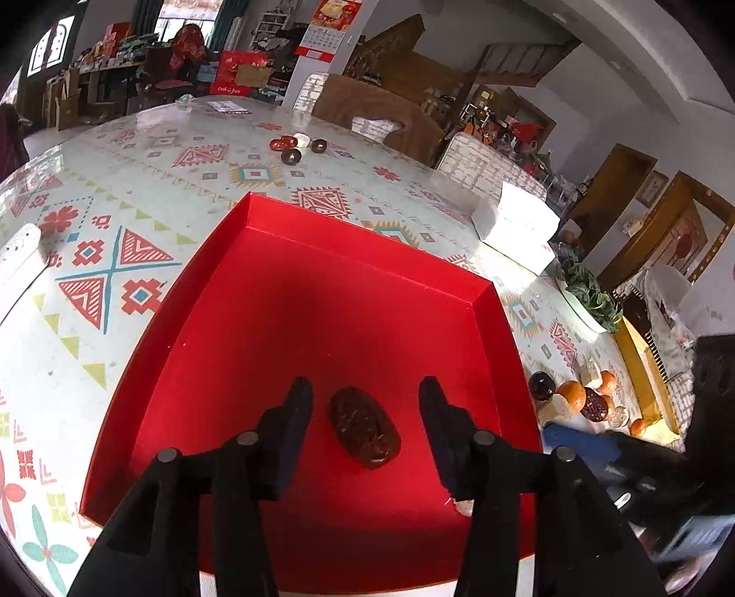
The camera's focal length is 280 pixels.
Is it pixel <545, 390> or pixel <372, 104> that's closer to the camera? Use a full sentence.
Of pixel <545, 390> and pixel <372, 104>, the shallower in depth is pixel <545, 390>.
How far off is pixel <425, 343> from pixel <205, 265> (cm)? Use a full sentence.
Between pixel <205, 265> and pixel <425, 343>, the distance is 16.7 cm.
What depth does the camera see pixel <574, 142> at (cm)? Use a full sentence.
Pixel <574, 142> has a depth from the camera of 311.8 cm.
depth of pixel <205, 265>
In cm, please. Use a full sentence.
Pixel <205, 265> sits 15.7 cm from the camera.
What depth would a depth sensor at the camera report for pixel <425, 343> (cm)? Use a full sentence.
The distance from the camera to pixel <425, 343> is 21.3 cm.
Say how far pixel <545, 390> is from pixel <372, 104>. In cm, please. Use a full sentence.
Going straight from pixel <545, 390> to pixel <372, 104> covers 87.0 cm.
